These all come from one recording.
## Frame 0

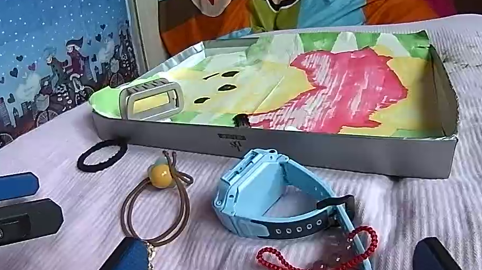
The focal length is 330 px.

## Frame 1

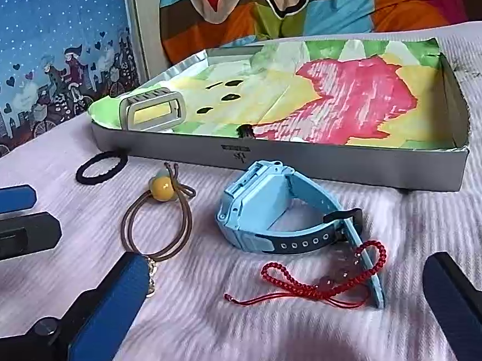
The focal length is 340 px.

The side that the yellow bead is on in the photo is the left.
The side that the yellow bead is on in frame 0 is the left.
